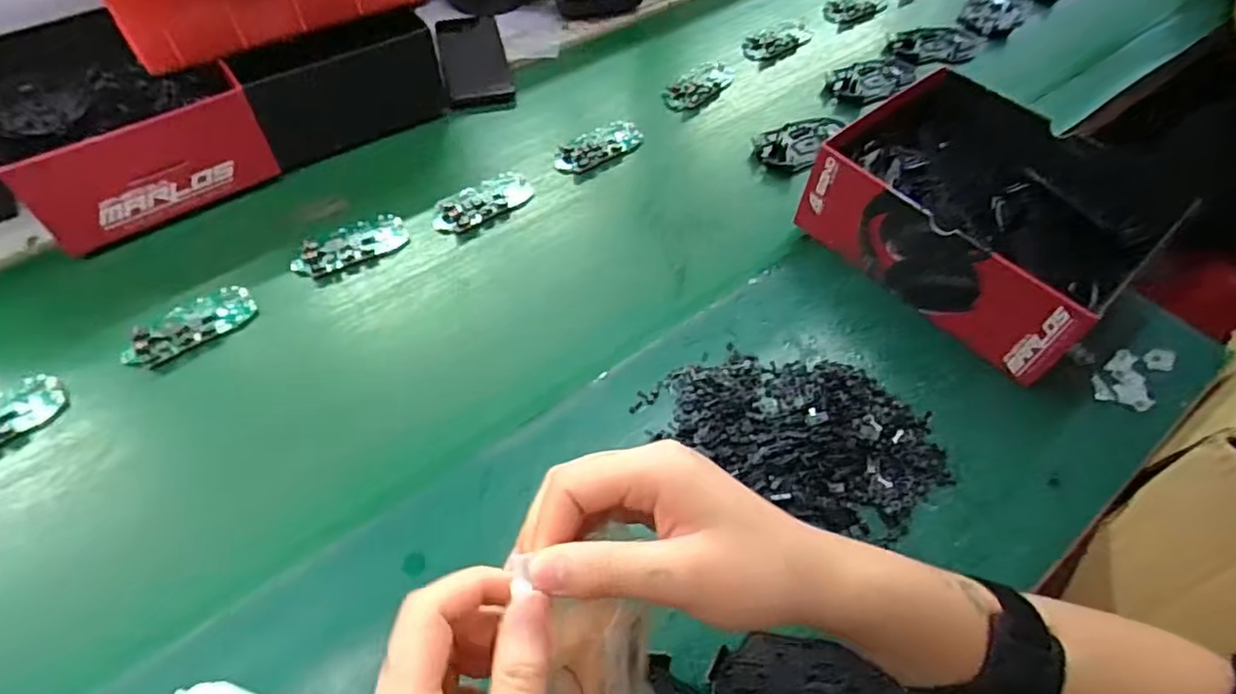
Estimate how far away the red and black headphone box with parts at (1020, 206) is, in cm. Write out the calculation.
Edges: (842, 129), (1105, 315)
Actual size: about 27.8 cm
Size in pixels = sqrt((1105 - 842)^2 + (315 - 129)^2) = 322 px
Focal length: about 660 px
Distance from the camera = focal length * actual size / size in pixels = 660 * 27.8 / 322 = 57.0 cm
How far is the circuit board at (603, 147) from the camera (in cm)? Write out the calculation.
Edges: (553, 166), (640, 130)
Actual size: about 9.6 cm
Size in pixels = sqrt((640 - 553)^2 + (166 - 130)^2) = 94 px
Distance from the camera = focal length * actual size / size in pixels = 660 * 9.6 / 94 = 67.4 cm
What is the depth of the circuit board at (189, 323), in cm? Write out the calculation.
Edges: (120, 359), (253, 297)
Actual size: about 11.8 cm
Size in pixels = sqrt((253 - 120)^2 + (359 - 297)^2) = 147 px
Distance from the camera = focal length * actual size / size in pixels = 660 * 11.8 / 147 = 53.0 cm
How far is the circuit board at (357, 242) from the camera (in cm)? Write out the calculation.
Edges: (289, 267), (406, 227)
Actual size: about 10.9 cm
Size in pixels = sqrt((406 - 289)^2 + (267 - 227)^2) = 124 px
Distance from the camera = focal length * actual size / size in pixels = 660 * 10.9 / 124 = 58.0 cm
